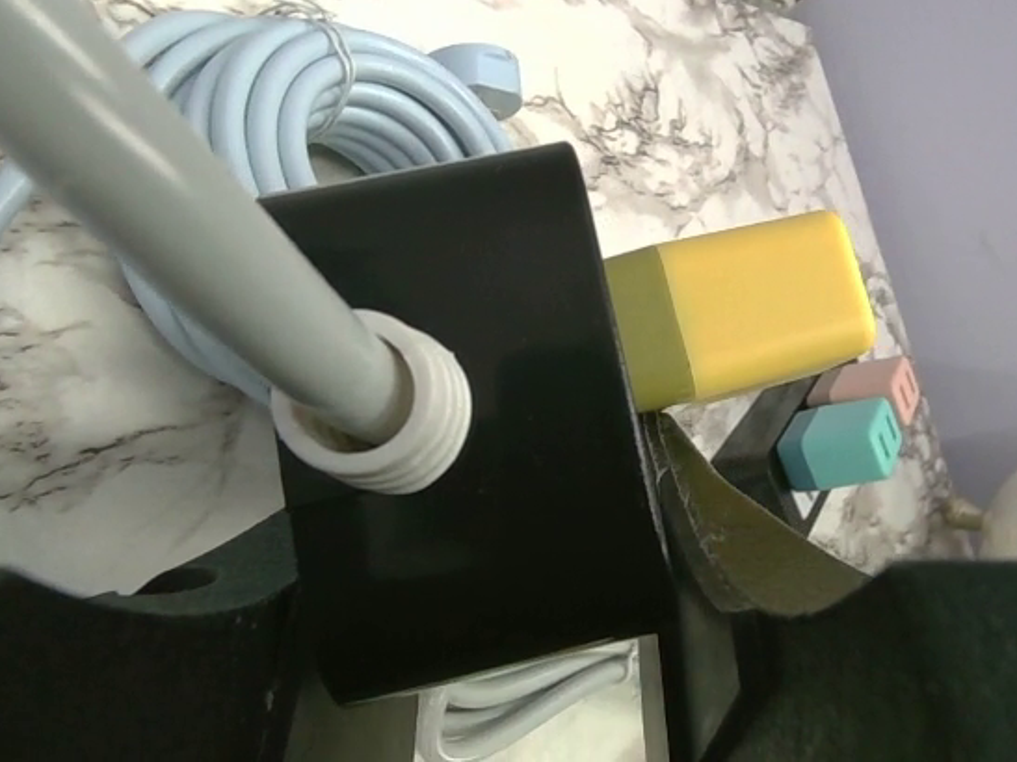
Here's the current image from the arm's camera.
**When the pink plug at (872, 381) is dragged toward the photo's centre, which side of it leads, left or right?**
left

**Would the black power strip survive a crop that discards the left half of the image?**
yes

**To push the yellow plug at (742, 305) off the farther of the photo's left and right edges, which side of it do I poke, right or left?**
right

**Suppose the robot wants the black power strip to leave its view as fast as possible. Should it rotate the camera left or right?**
left

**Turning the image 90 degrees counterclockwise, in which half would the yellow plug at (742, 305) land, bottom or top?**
top

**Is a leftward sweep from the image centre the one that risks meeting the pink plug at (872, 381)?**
no

